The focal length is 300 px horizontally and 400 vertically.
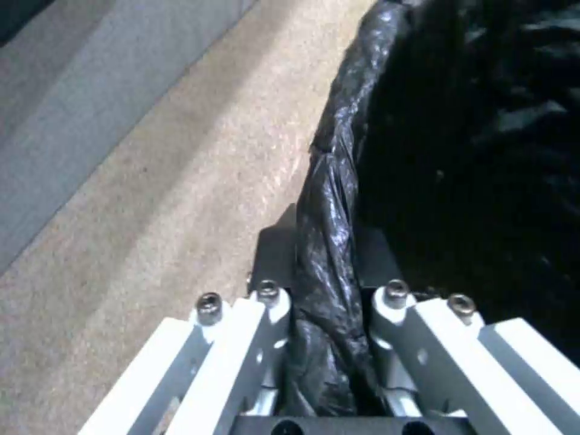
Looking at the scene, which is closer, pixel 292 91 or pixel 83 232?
pixel 83 232

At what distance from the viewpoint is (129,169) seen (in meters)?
0.40

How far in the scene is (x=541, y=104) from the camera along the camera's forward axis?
0.17 meters

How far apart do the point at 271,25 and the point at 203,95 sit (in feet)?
0.53

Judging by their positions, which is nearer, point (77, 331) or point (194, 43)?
point (77, 331)

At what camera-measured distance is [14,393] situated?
30.2 cm

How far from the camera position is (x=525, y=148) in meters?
0.18

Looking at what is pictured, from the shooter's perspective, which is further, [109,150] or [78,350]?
[109,150]

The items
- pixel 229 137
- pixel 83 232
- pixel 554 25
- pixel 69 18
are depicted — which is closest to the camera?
pixel 554 25

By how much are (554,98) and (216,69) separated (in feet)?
1.41

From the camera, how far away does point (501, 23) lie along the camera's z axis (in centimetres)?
15.6

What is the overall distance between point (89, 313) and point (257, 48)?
0.38 meters

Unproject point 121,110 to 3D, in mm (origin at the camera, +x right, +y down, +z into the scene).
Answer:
(-222, -107, 383)

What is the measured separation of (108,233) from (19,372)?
0.14m

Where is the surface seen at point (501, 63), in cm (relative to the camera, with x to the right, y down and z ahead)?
(11.7, -6.5, 16.4)

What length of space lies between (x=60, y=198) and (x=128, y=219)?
75 mm

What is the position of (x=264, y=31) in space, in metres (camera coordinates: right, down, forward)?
(-0.046, -0.246, 0.511)

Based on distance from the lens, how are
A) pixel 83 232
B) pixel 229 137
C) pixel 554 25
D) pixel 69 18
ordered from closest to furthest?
pixel 554 25 < pixel 69 18 < pixel 83 232 < pixel 229 137

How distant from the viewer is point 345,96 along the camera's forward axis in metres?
0.12

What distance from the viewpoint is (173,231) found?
0.38 metres

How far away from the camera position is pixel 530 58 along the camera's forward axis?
0.16 m

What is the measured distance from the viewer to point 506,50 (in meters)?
0.16

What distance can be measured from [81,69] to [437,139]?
1.166ft
